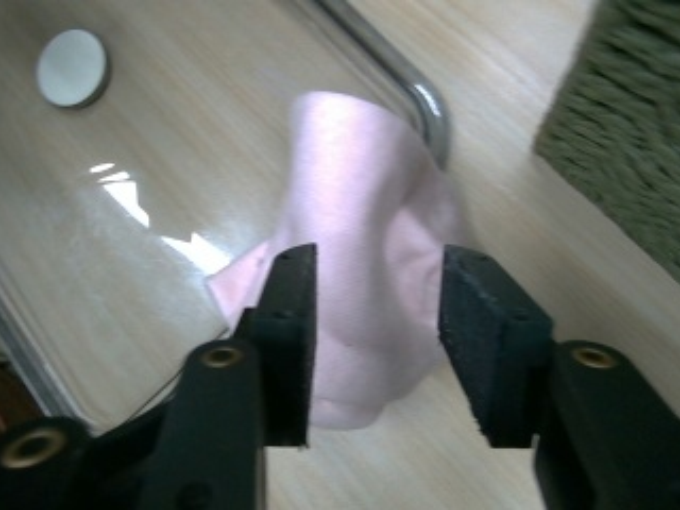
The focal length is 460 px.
Depth to the spot at (126,457), please.
roughly 6.2 centimeters
Could you estimate how far the spot at (547,228) is from the camera?
roughly 16.0 centimeters
In this picture, how far from the camera is the point at pixel (358,245)?
roughly 13.9 centimeters
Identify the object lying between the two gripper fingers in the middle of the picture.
It is a crumpled piece of light pink cloth.
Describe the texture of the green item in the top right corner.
Shaggy, with ridged tufts
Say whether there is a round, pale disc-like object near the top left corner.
Yes, there is.
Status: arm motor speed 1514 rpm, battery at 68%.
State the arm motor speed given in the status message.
1514 rpm
Could you figure out which of the spot at (621,185) and the spot at (124,75) is farther away?
the spot at (124,75)
